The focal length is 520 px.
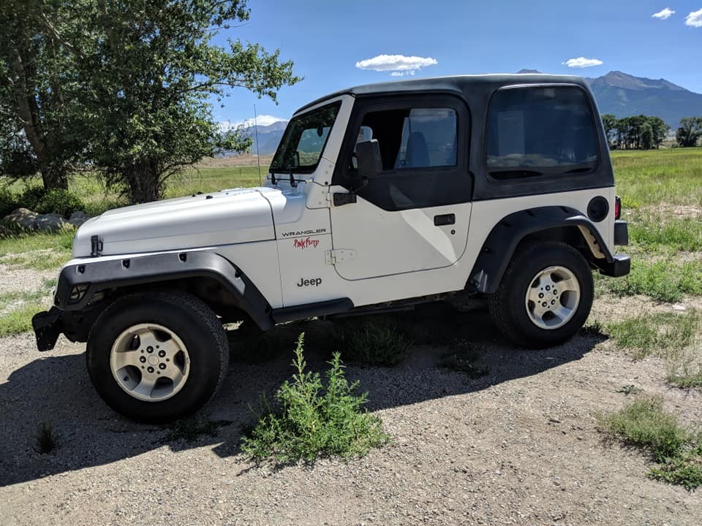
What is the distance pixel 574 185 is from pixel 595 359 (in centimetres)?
158

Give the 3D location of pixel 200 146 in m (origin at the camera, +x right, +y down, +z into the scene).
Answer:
(-4.18, -3.24, 14.58)

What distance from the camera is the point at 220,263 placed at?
379 cm

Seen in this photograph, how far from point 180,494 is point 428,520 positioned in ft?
4.71

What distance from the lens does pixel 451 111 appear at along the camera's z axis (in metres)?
4.41

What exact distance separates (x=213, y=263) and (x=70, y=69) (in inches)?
501

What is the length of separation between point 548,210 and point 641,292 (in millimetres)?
2626

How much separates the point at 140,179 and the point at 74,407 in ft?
39.4

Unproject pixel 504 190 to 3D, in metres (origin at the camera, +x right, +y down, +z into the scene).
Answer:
(1.34, -0.64, 4.58)

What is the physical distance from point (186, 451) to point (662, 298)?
551 cm

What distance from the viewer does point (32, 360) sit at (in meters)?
5.33

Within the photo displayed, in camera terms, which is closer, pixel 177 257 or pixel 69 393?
pixel 177 257

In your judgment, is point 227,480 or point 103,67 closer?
point 227,480

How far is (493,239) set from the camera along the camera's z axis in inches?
179

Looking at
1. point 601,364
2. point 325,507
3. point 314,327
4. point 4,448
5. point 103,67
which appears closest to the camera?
point 325,507

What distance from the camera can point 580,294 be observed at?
486cm

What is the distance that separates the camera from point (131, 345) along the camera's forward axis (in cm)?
388

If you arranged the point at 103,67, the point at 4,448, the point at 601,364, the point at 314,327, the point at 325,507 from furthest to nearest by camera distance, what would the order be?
1. the point at 103,67
2. the point at 314,327
3. the point at 601,364
4. the point at 4,448
5. the point at 325,507

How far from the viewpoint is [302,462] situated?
328 cm

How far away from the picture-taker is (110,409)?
165 inches

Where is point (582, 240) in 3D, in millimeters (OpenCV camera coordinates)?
(2228, -215, 5051)

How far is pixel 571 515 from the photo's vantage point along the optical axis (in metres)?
2.70

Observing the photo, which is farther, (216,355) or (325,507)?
(216,355)
